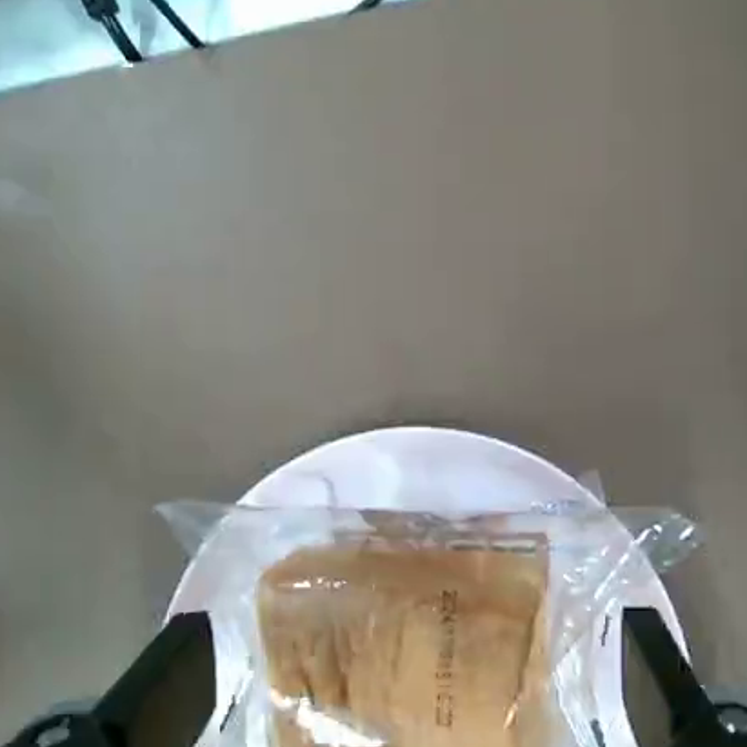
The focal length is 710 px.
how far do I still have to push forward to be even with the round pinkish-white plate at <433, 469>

Roughly 10.4 centimeters ahead of the tips.

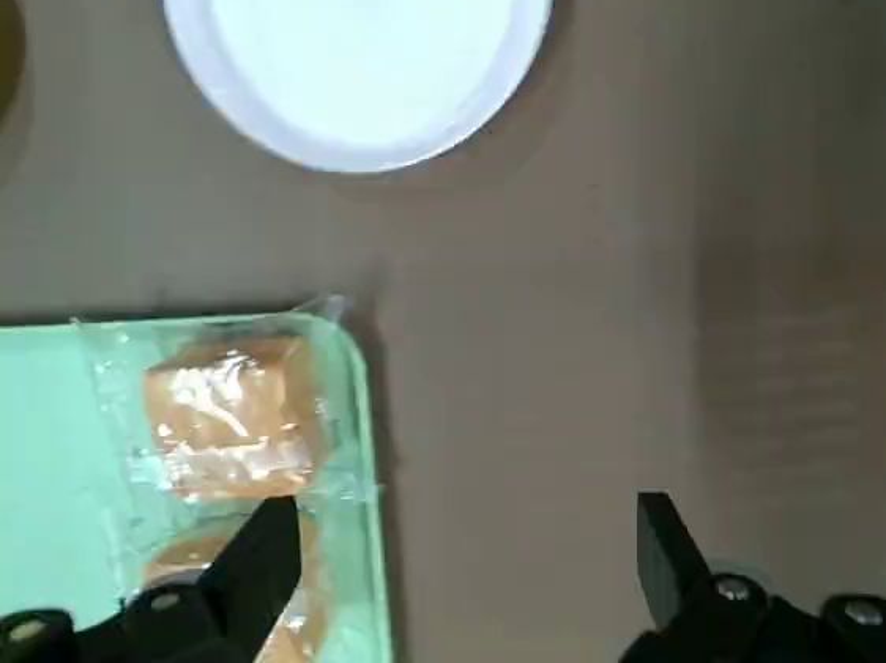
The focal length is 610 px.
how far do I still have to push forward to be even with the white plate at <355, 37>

Roughly 16.7 centimeters ahead of the tips.

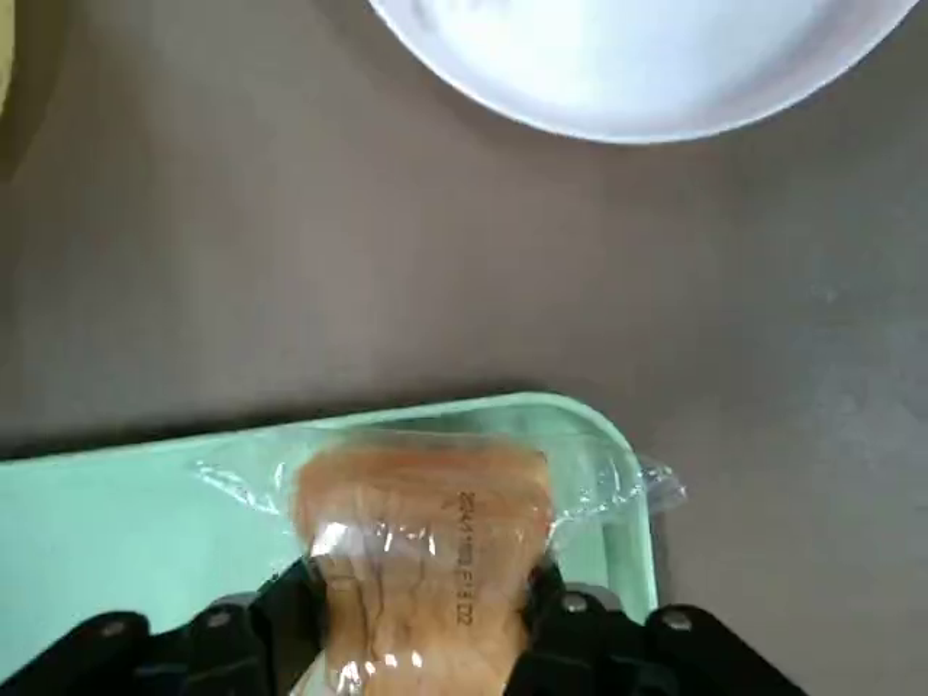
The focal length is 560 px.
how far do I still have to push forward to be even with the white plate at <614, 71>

Roughly 3.1 centimeters ahead of the tips.

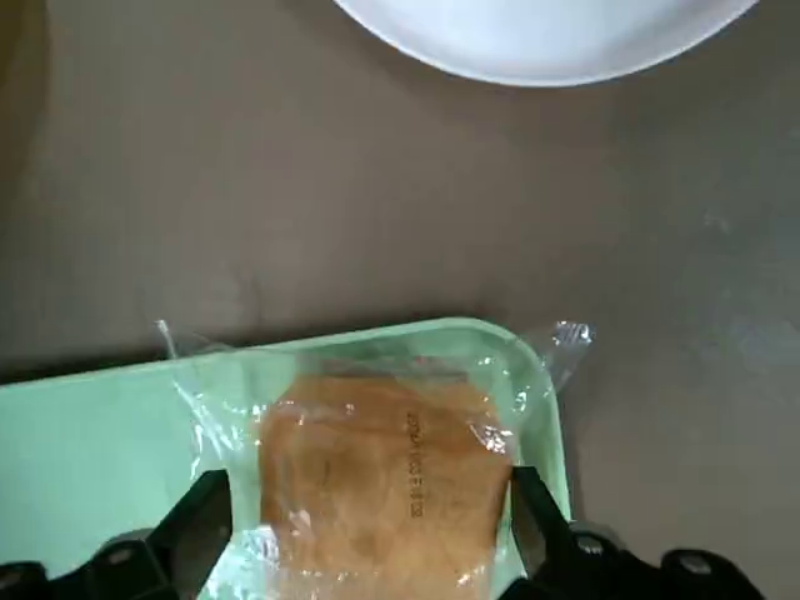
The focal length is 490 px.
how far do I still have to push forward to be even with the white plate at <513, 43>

Roughly 2.2 centimeters ahead of the tips.

